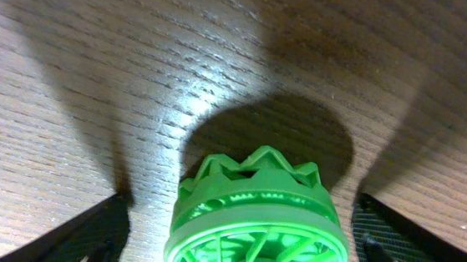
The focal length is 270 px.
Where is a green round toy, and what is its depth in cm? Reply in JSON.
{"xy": [256, 213], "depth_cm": 6.2}
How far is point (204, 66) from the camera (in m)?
0.06
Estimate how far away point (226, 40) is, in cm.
5.9
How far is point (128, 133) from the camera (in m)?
0.08
